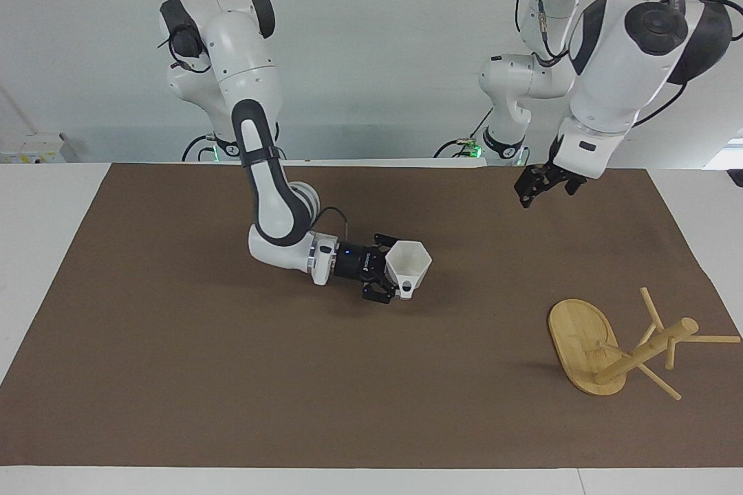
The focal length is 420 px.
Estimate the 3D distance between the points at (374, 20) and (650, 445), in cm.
148.0
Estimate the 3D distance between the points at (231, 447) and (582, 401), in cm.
69.8
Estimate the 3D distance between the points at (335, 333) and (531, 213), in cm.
62.1
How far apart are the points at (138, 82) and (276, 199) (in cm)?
134.2
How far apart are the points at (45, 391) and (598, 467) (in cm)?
108.7
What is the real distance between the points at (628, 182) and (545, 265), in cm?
42.3
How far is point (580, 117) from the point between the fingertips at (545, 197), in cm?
22.2
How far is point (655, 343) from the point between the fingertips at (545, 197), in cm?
30.2
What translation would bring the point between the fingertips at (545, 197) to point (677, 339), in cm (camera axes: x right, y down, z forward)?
15.8, 23.5, -11.0
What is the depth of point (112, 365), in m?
0.884
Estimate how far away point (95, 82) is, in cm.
167.8
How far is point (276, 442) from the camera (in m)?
0.804
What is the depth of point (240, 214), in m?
1.131
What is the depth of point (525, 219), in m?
1.133
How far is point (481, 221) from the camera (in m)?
1.129
